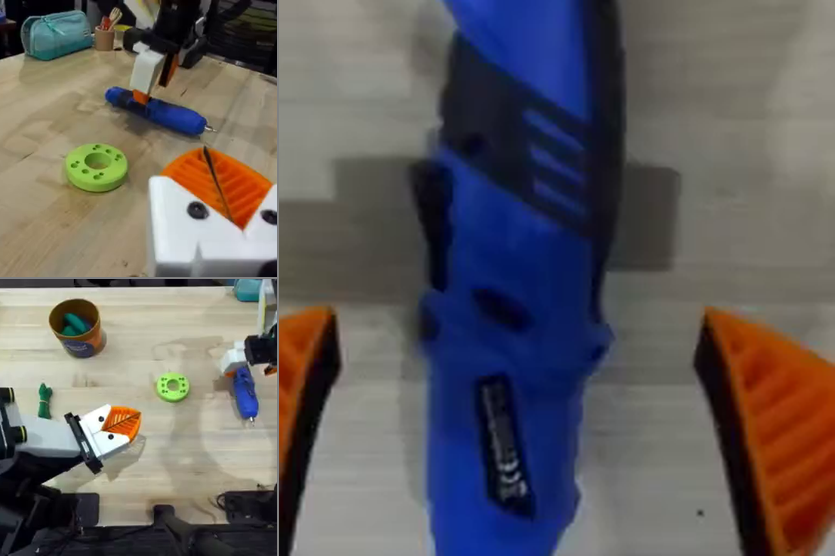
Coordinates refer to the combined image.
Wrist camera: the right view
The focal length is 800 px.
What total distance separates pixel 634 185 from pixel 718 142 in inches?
1.08

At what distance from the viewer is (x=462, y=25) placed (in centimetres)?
18.6

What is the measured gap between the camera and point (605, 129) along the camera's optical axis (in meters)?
0.197

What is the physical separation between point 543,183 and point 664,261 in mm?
72

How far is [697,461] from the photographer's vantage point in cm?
28.9

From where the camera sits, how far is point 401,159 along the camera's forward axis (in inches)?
9.11

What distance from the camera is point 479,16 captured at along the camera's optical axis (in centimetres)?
18.2

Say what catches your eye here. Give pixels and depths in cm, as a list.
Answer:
- blue screwdriver (514, 250): 20.2 cm

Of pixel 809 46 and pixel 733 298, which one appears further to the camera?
pixel 733 298

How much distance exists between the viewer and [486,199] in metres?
0.198

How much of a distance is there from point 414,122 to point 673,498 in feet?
0.545

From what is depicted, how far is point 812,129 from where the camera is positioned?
24.2cm

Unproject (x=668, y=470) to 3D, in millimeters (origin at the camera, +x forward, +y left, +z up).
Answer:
(290, -40, -70)

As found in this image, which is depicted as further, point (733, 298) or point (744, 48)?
point (733, 298)

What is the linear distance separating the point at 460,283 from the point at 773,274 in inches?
4.24

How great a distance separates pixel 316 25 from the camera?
214mm

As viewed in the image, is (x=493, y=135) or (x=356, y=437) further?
(x=356, y=437)

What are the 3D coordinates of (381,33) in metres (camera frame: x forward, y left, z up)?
(0.217, 0.048, 0.067)
